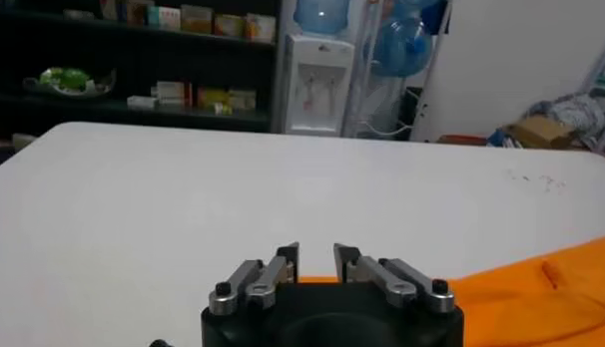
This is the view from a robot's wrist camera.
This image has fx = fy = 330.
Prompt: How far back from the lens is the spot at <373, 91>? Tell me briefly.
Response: Around 1997 millimetres.

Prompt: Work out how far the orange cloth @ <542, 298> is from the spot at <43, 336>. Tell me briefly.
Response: Approximately 451 millimetres.

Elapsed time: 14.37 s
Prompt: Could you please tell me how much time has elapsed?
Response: The elapsed time is 14.37 s.

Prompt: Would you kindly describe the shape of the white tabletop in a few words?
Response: Rectangular with rounded corners

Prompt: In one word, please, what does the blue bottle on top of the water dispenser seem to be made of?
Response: Plastic

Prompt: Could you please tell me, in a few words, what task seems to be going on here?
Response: Handling an orange cloth

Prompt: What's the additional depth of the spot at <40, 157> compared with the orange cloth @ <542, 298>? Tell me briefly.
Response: The spot at <40, 157> sits 134 millimetres further back.

